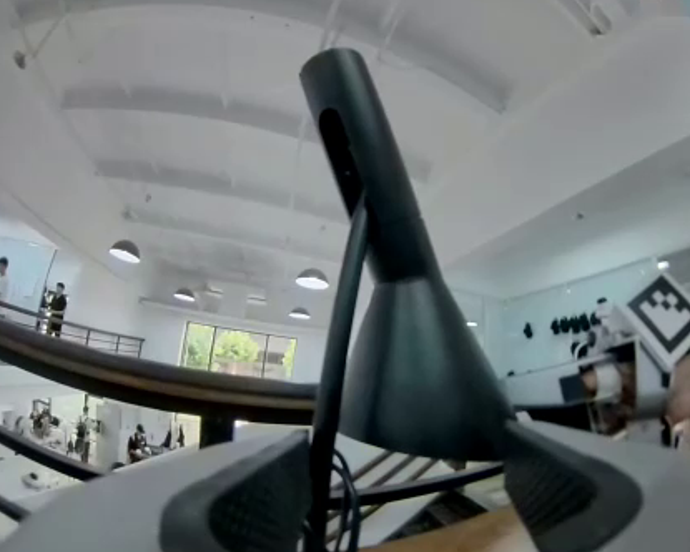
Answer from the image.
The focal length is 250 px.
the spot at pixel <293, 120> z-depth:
332 centimetres
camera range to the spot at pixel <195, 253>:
622 centimetres
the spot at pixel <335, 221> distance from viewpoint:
498 centimetres
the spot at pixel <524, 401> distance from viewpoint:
13 centimetres
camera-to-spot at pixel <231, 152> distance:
382 centimetres
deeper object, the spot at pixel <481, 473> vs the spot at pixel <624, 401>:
The spot at pixel <481, 473>
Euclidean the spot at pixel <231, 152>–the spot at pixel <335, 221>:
219 centimetres
